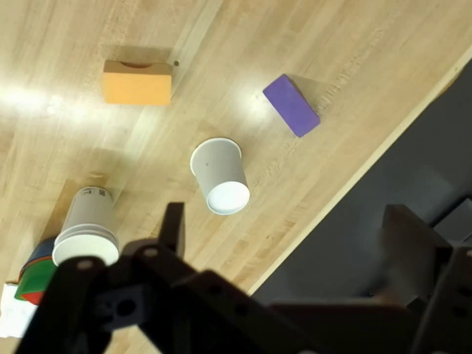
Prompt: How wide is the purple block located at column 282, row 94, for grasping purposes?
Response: About 4 centimetres across.

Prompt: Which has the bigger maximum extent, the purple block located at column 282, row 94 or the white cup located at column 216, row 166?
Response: That would be the white cup.

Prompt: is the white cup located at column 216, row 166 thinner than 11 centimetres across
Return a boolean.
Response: True

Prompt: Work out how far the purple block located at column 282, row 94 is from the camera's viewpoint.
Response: 49 centimetres, roughly.

